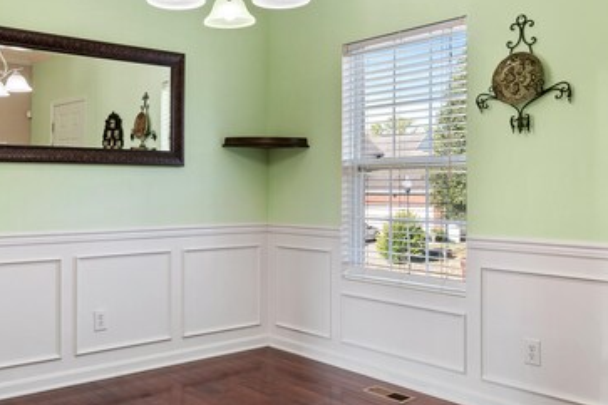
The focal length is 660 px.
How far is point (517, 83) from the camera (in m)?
3.25
